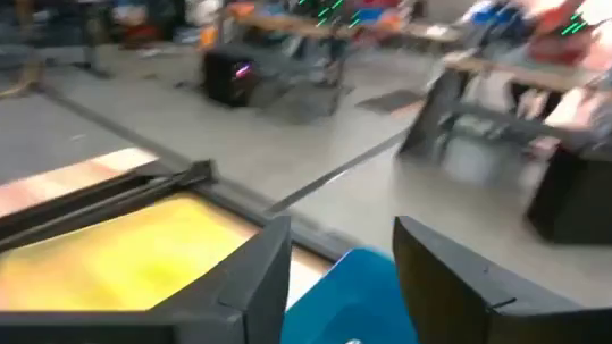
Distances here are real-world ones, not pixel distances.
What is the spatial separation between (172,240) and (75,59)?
4.855m

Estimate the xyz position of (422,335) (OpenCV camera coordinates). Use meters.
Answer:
(0.028, 0.039, 0.087)

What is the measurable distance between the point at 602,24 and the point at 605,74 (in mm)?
491

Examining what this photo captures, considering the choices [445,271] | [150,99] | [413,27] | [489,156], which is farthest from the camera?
[413,27]

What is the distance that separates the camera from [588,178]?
6.039ft

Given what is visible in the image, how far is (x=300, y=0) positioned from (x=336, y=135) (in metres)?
1.363

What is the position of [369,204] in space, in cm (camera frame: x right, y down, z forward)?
(39.1, 20.1, 226.2)

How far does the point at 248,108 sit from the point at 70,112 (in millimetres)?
1497

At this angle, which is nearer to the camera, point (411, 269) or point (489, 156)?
point (411, 269)

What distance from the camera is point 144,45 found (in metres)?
5.370

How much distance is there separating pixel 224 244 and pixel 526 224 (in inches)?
91.54

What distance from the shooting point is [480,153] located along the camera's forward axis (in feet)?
10.419

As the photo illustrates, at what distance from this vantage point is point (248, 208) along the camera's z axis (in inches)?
21.26

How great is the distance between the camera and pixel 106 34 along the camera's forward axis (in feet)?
16.380

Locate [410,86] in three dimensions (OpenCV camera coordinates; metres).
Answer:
(1.453, -1.184, 5.085)

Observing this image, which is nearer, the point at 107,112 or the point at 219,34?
the point at 107,112

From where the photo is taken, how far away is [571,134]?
6.946 ft

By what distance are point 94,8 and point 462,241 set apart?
445.9 cm

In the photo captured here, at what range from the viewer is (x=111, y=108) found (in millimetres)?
3304

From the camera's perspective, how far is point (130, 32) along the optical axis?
202.63 inches

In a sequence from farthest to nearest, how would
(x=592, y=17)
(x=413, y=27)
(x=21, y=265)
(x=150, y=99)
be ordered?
(x=413, y=27), (x=150, y=99), (x=592, y=17), (x=21, y=265)

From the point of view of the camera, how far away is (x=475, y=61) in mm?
2485

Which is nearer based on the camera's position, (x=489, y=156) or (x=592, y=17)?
(x=592, y=17)
